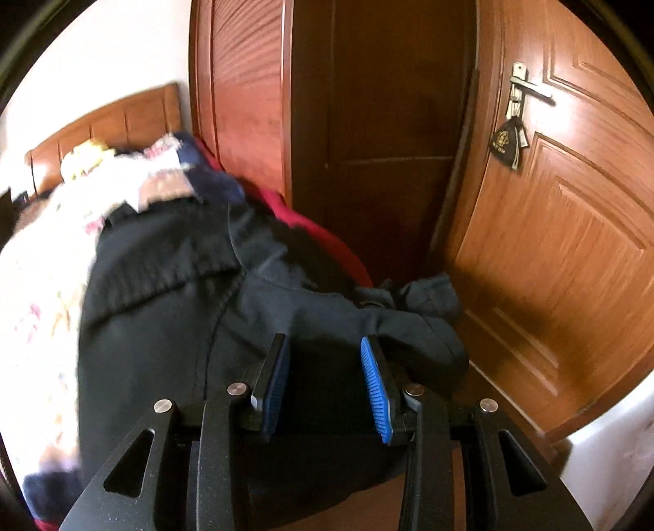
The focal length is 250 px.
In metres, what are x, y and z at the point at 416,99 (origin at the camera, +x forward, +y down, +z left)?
(0.445, -0.407, -0.209)

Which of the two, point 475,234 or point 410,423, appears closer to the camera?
point 410,423

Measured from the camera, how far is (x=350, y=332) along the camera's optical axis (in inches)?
4.92

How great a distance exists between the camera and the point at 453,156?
64.8 centimetres

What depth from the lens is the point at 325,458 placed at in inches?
3.56

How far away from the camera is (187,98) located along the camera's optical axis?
1.327m

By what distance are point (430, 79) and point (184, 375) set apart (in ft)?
2.257

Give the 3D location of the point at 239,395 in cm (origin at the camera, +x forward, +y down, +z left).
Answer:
(7.2, 3.8, 2.8)

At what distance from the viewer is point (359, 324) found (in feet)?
0.410

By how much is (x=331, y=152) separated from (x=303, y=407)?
0.436m

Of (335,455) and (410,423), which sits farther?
(335,455)

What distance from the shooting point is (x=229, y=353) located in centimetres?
13.1

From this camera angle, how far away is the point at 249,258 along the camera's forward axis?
0.172 m

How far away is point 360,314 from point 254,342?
6.2 cm

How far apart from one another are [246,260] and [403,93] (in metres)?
0.505

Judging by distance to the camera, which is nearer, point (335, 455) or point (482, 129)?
point (335, 455)

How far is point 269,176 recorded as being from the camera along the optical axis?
50.4 cm
